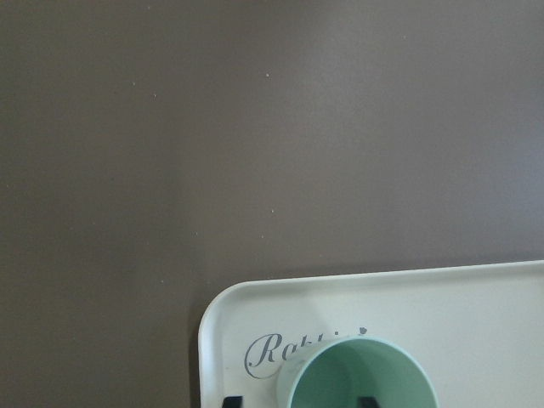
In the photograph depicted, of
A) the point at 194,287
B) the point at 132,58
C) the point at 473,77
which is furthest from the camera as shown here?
the point at 473,77

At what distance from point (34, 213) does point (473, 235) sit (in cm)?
35.7

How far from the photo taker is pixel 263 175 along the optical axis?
325 millimetres

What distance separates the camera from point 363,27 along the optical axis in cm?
38.0

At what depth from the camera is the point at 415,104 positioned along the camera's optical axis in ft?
1.210

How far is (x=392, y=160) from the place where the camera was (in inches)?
13.80

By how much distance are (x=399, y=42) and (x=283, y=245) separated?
23.1 centimetres

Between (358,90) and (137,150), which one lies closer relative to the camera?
(137,150)

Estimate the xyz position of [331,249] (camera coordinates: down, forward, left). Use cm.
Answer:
(3.5, 32.1, -4.8)

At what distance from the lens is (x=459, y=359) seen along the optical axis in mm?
317

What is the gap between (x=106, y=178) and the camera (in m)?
0.302

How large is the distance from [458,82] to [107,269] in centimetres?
35.7

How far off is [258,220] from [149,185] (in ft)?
0.293

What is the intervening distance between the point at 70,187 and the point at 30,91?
0.085m

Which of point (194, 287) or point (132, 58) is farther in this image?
point (132, 58)

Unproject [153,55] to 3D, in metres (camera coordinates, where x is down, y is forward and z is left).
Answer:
(-0.126, 0.331, 0.100)

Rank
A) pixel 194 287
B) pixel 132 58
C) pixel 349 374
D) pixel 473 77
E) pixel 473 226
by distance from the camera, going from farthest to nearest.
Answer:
pixel 473 77 > pixel 473 226 > pixel 132 58 > pixel 194 287 > pixel 349 374

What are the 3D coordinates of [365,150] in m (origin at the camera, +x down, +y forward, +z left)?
(-0.050, 0.348, -0.081)

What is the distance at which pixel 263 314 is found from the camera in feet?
0.971

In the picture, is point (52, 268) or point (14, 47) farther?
point (14, 47)

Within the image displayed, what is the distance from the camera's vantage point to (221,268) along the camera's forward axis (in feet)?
0.990

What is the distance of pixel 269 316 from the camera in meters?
0.296

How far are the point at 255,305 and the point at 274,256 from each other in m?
0.041
